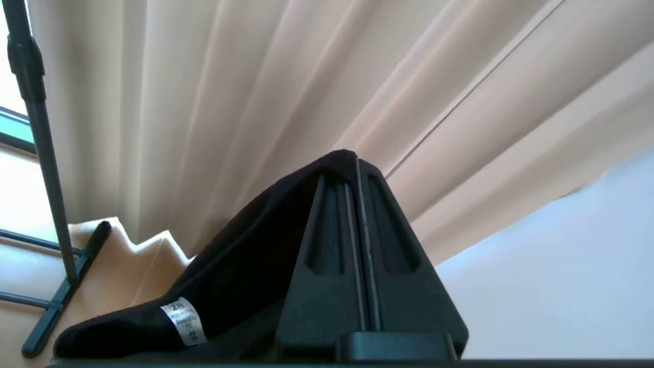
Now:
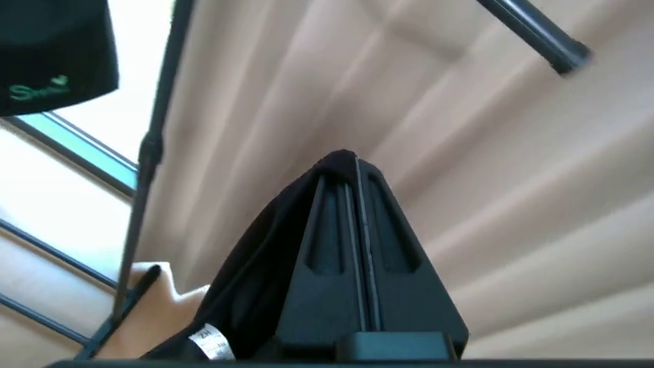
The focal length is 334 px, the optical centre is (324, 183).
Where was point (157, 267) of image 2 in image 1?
[106, 223]
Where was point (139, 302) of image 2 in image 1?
[95, 259]
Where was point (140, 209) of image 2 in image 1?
[40, 133]
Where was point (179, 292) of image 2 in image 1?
[135, 243]
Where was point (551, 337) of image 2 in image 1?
[478, 195]
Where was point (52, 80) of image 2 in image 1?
out of view
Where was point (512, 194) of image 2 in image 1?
[410, 49]
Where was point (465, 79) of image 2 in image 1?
out of view
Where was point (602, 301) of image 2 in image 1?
[511, 146]
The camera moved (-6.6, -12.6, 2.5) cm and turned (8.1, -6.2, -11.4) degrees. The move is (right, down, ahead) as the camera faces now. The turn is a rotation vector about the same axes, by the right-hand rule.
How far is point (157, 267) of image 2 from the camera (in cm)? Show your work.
Match in image 1: (106, 223)
Lens distortion: small
Corrected for the turn = (106, 223) rotated by (-8.1, 6.2, 11.4) degrees = (143, 229)
Parallax in y = 229 - 267 = -38 px
Pixels from centre = 229 - 183 = 46 px
Depth = (focal length × move down - pixels from centre × move ahead) / parallax = (334 × (-12.6) - 46 × 2.5) / (-38) = (-4208.4 - 115) / (-38) = -4323.4 / (-38) = 113.8 cm
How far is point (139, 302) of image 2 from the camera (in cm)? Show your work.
Match in image 1: (95, 259)
Lens distortion: small
Corrected for the turn = (95, 259) rotated by (-8.1, 6.2, 11.4) degrees = (124, 261)
Parallax in y = 261 - 302 = -41 px
Pixels from centre = 261 - 183 = 78 px
Depth = (focal length × move down - pixels from centre × move ahead) / parallax = (334 × (-12.6) - 78 × 2.5) / (-41) = (-4208.4 - 195) / (-41) = -4403.4 / (-41) = 107.4 cm
